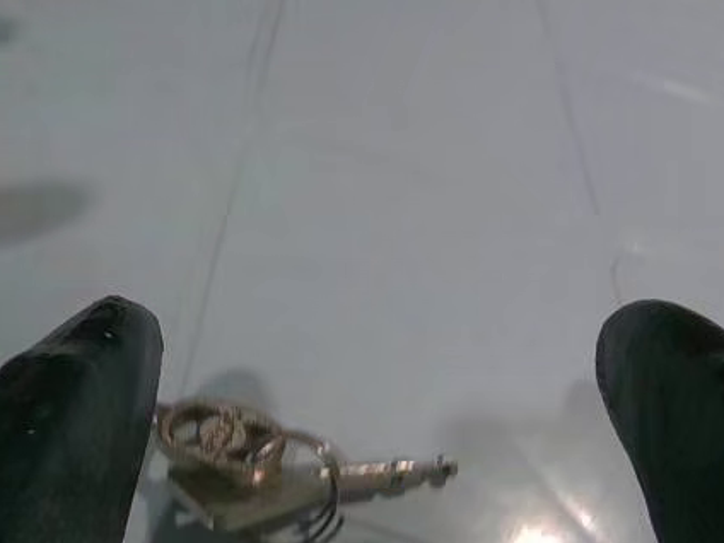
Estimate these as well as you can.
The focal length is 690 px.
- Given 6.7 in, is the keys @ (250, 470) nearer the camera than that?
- Yep
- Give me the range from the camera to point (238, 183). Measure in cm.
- 19 cm
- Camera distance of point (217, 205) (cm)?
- 18 cm
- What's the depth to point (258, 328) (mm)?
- 157 mm
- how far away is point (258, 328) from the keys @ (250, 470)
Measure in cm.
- 4 cm
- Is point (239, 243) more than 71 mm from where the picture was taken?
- Yep
